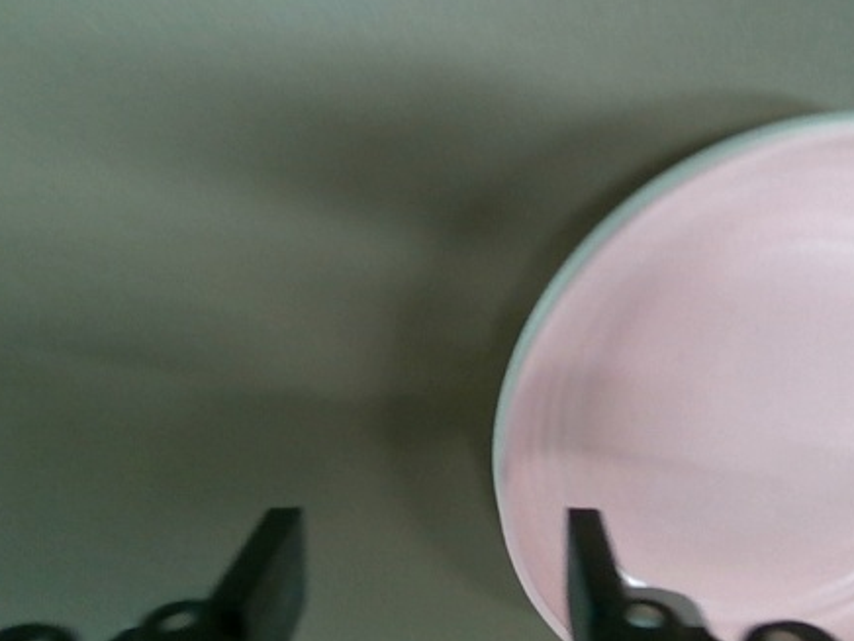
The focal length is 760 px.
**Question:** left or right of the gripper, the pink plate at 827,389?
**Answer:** Right

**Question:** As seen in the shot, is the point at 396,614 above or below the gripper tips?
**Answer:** Below

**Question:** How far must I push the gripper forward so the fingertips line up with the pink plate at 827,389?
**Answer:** 8.6 cm

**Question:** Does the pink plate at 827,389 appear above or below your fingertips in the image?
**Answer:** Above

